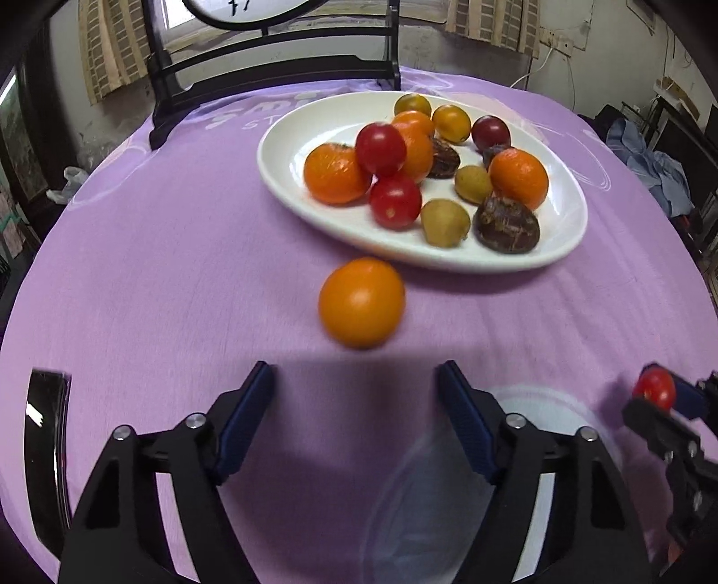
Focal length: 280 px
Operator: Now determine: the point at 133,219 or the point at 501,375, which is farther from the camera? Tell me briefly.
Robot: The point at 133,219 is the more distant one.
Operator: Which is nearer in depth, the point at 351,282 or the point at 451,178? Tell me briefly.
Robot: The nearer one is the point at 351,282.
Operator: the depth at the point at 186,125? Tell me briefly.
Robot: Looks like 29.9 centimeters.
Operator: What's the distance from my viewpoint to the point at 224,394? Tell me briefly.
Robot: That's 8.7 centimeters.
